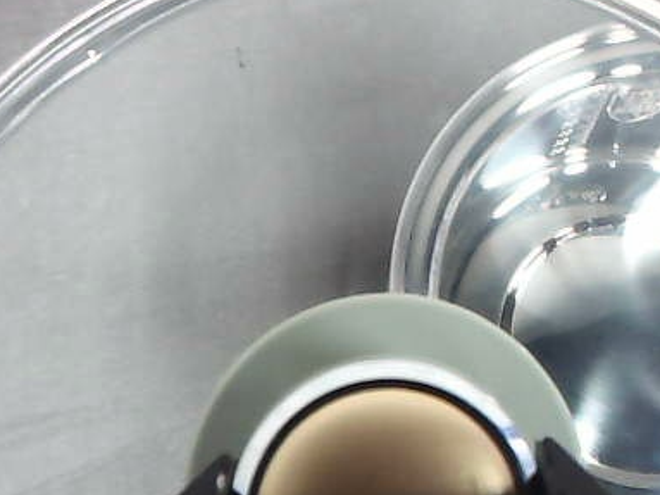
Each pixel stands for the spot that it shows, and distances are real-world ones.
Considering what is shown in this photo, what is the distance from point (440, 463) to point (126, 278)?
38.3cm

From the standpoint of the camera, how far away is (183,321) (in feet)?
1.48

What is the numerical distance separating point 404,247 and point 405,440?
0.716ft

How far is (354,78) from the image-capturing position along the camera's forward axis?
1.618 ft

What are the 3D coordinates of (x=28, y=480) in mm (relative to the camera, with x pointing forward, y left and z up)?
(431, 160, -125)

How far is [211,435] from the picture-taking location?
129mm

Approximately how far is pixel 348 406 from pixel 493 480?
22 mm

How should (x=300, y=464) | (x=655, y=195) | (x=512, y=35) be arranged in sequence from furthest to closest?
1. (x=512, y=35)
2. (x=655, y=195)
3. (x=300, y=464)

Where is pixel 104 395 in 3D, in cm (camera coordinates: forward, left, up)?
(44.3, 12.4, -8.2)

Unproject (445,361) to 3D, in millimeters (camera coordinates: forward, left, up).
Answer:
(122, -18, -18)

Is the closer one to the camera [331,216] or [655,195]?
[655,195]

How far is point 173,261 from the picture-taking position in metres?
0.47

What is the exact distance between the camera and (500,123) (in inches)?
13.40

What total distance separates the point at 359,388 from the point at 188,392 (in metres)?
0.34

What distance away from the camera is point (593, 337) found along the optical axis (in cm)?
34.1

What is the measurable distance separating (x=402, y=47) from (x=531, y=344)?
0.706 ft

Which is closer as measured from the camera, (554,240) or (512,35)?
(554,240)

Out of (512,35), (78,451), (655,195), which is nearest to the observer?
(655,195)

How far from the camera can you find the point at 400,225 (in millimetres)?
322

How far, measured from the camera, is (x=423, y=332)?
0.413 feet

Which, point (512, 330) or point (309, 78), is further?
point (309, 78)

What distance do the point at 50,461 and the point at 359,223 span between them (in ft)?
0.70

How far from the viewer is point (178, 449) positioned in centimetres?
42.8
